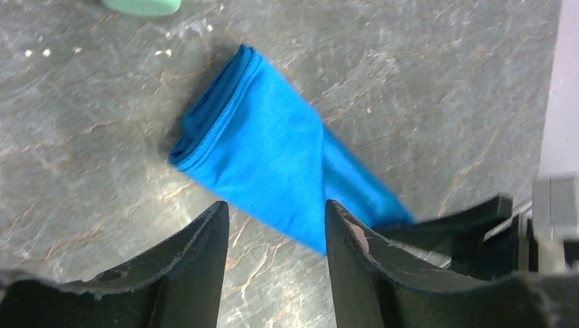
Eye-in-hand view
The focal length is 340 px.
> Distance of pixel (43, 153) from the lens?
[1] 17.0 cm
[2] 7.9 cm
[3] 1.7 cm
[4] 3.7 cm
[1]
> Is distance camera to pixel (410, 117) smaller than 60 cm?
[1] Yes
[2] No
[1]
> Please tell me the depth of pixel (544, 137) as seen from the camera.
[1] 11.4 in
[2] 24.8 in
[2]
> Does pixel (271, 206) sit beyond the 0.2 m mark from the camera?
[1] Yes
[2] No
[1]
